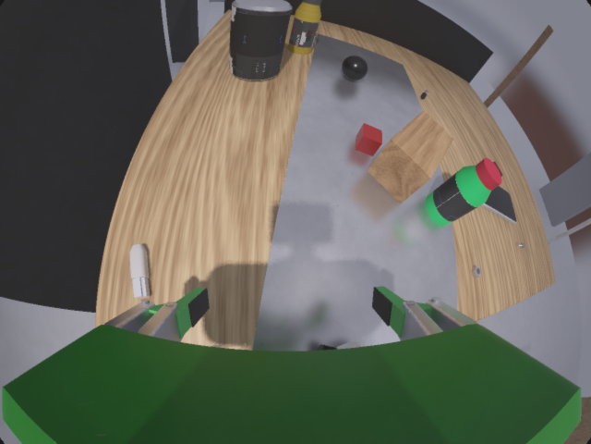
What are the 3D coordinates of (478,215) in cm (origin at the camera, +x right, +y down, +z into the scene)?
(27.0, -0.9, 26.0)

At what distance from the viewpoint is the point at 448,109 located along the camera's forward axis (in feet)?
1.213

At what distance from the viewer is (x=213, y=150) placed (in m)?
0.211

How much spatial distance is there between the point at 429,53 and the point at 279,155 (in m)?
0.687

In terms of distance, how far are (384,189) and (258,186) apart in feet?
0.437

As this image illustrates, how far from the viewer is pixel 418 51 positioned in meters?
0.489

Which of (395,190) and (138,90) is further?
(138,90)

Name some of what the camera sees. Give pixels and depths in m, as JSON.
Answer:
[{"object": "block", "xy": [411, 157], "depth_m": 0.183}, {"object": "plug", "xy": [139, 271], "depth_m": 0.144}, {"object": "phone", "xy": [500, 204], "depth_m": 0.276}, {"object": "ball", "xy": [355, 67], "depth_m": 0.278}, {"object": "nut", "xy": [476, 271], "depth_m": 0.212}, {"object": "can", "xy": [258, 38], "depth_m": 0.203}]

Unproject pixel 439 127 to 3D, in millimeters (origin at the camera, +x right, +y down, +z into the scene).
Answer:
(174, -115, 222)

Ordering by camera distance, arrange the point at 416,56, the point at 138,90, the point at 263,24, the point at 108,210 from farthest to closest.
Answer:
the point at 416,56 > the point at 138,90 > the point at 108,210 > the point at 263,24

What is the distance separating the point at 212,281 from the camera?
16.5 cm

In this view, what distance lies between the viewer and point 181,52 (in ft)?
3.538

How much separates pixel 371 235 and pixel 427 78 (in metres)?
0.493

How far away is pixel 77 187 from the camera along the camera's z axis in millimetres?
271

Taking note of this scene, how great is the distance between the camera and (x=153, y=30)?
371mm

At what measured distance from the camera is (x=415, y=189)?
0.659 feet

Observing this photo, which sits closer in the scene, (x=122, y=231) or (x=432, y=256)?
(x=122, y=231)

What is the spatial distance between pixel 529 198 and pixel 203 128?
692 millimetres
